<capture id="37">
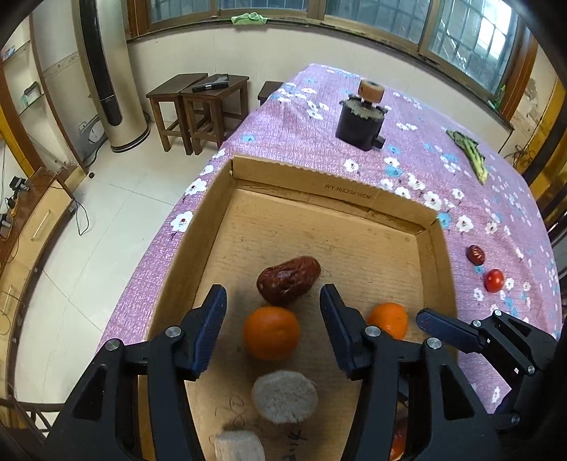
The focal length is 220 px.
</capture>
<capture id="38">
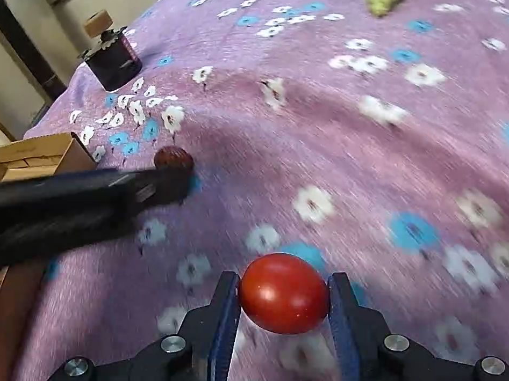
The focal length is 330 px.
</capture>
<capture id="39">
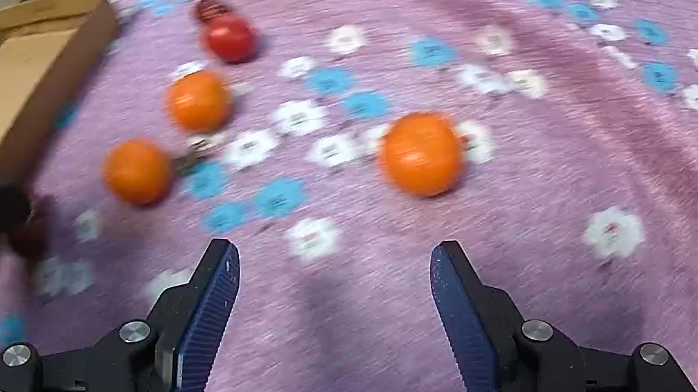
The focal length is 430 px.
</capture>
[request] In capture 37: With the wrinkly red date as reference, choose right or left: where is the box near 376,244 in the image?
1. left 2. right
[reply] 2
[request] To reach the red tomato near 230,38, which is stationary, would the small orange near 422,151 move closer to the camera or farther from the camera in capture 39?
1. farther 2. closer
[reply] 1
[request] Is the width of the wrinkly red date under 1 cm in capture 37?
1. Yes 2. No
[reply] 2
